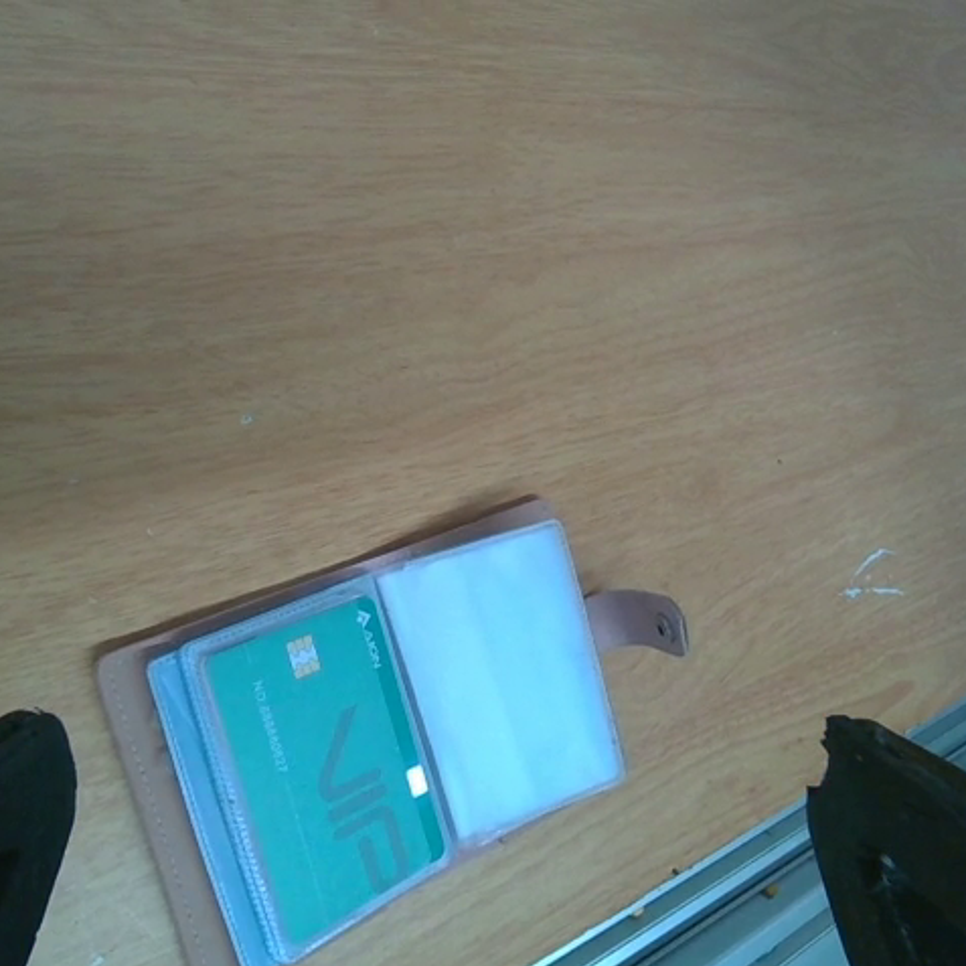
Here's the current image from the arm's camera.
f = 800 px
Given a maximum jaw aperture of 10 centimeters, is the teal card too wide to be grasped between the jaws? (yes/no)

no

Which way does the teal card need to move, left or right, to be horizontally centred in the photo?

right

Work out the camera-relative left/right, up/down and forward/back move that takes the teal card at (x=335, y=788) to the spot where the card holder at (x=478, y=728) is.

right by 4.3 centimeters, up by 1.0 centimeters, forward by 2.6 centimeters

